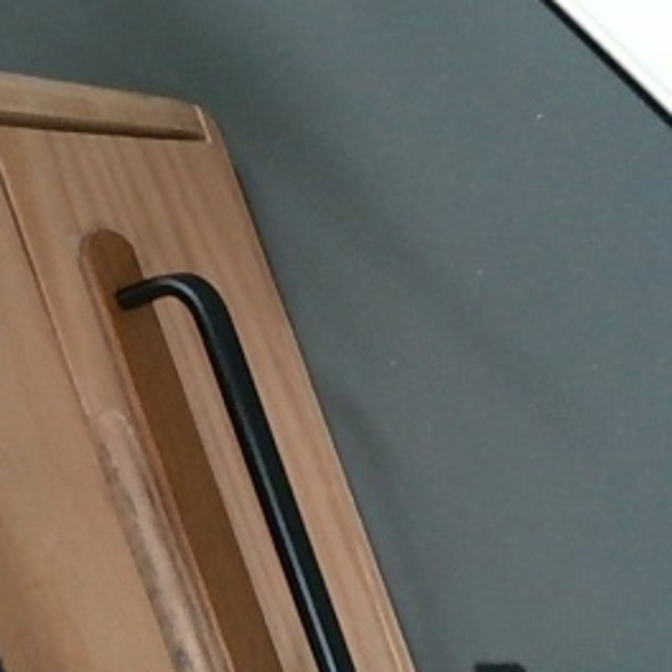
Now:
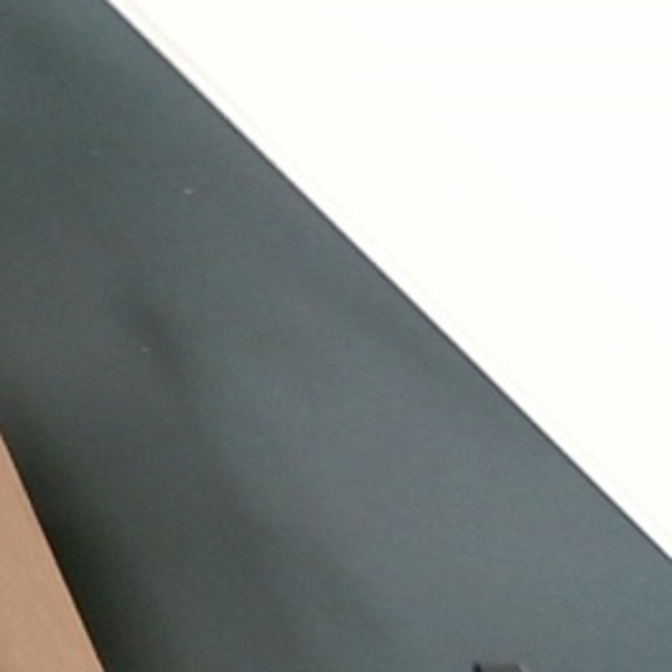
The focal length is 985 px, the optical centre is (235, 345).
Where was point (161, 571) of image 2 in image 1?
[481, 495]
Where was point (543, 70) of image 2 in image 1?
out of view
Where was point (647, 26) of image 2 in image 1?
out of view
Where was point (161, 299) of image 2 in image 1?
[506, 221]
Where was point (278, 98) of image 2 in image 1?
[653, 18]
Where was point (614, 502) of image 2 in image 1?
out of view
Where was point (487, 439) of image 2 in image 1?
out of view
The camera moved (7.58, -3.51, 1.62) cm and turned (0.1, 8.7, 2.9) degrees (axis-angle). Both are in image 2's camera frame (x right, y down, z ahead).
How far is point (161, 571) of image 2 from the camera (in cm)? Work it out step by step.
Match in image 1: (481, 495)
Lens distortion: small
Without the rotation = (481, 495) rotated by (-0.1, -8.7, -2.9) degrees = (334, 484)
Shift in x = 334 - 161 = 173 px
Pixels from centre = 334 - 235 = 99 px
Depth = (focal length · move right - pixels from centre · move ahead) / shift = (985 · 7.58 - 99 · 1.62) / 173 = (7466.3 - 160.38) / 173 = 7305.92 / 173 = 42.2 cm
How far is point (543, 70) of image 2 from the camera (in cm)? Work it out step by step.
Match in image 1: out of view, so can't triangulate
Depth ≈ 33.4 cm
